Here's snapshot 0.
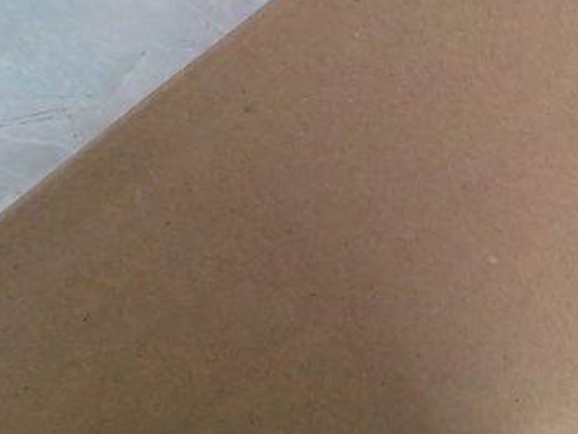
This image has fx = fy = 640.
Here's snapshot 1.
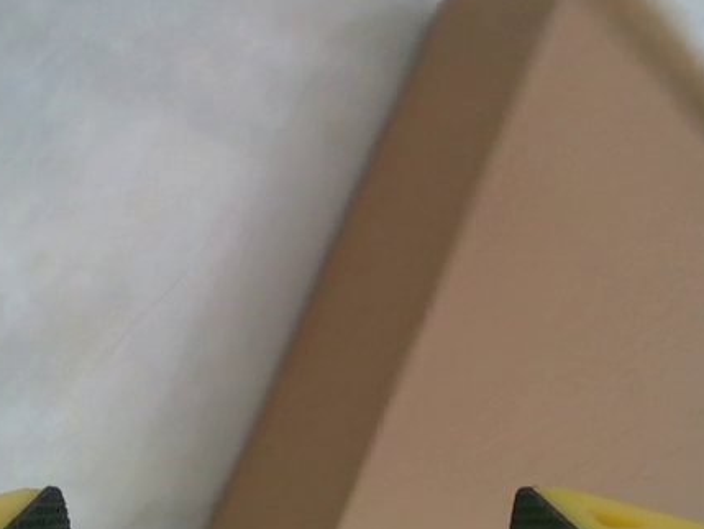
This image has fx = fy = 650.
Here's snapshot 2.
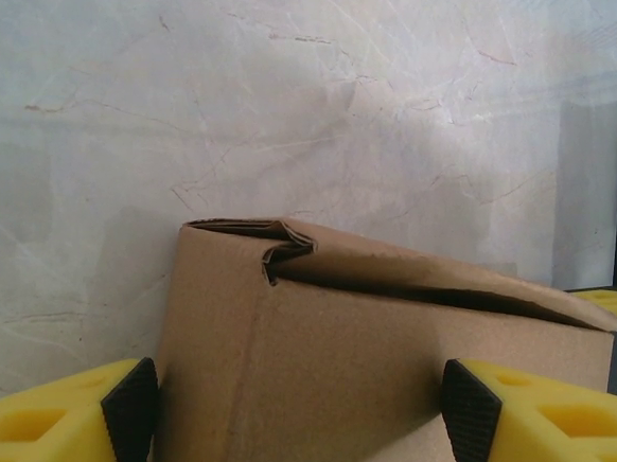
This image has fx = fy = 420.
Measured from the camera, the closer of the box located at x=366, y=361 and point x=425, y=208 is the box located at x=366, y=361.
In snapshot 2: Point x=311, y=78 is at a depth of 13.2 centimetres.
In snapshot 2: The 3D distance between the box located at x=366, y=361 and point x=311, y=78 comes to 9.0 centimetres.
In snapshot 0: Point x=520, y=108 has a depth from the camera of 14.9 centimetres.
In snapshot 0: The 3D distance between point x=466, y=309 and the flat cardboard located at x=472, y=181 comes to 2.9 centimetres.
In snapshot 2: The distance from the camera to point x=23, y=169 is 8.6 centimetres.
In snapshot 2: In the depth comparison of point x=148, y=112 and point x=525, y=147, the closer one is point x=148, y=112.
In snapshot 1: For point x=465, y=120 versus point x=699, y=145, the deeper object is point x=699, y=145.
